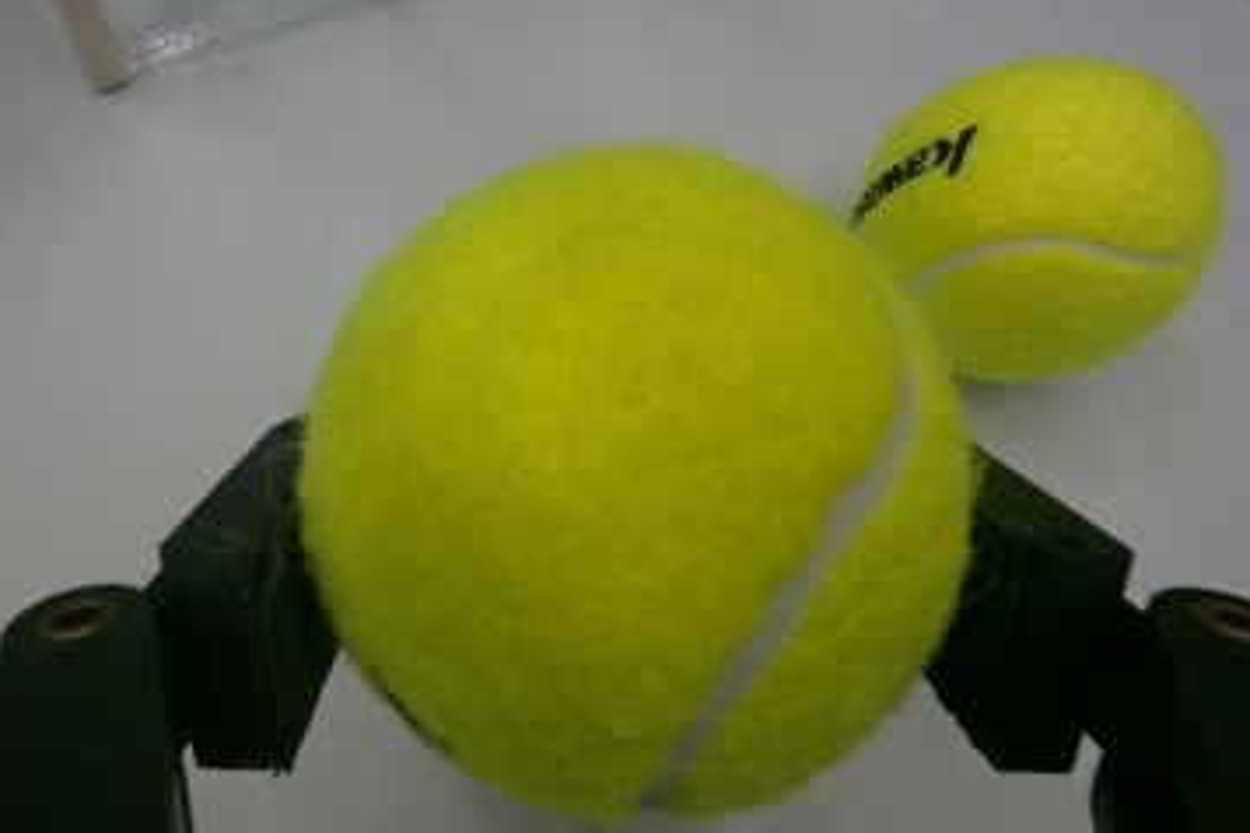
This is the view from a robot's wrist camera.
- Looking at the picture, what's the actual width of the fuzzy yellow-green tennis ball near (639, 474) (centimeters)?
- Approx. 5.3cm.
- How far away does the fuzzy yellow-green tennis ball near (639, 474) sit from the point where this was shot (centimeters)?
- Approx. 5.3cm.
